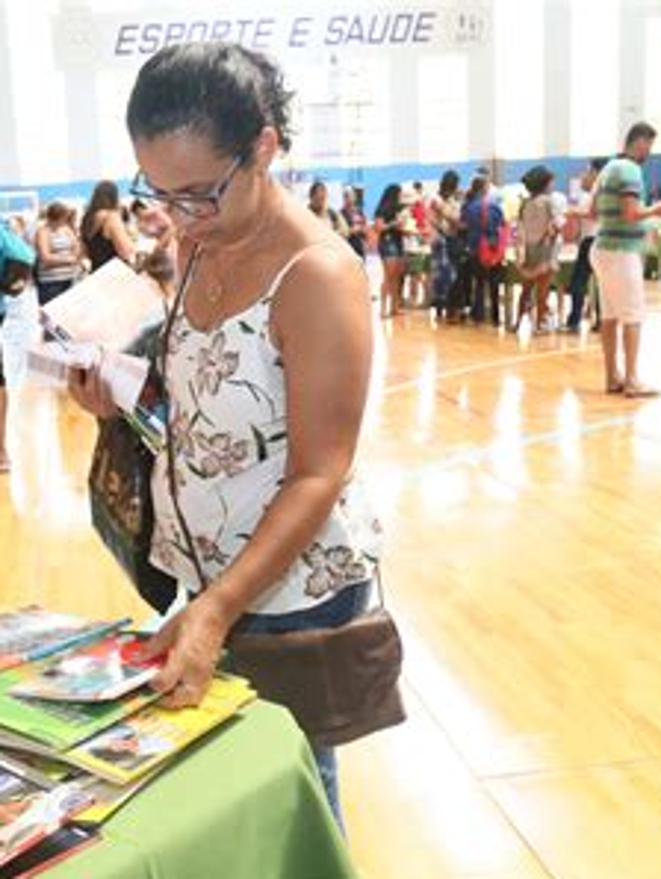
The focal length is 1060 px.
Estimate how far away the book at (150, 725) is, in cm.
105.2
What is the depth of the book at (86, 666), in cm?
116.0
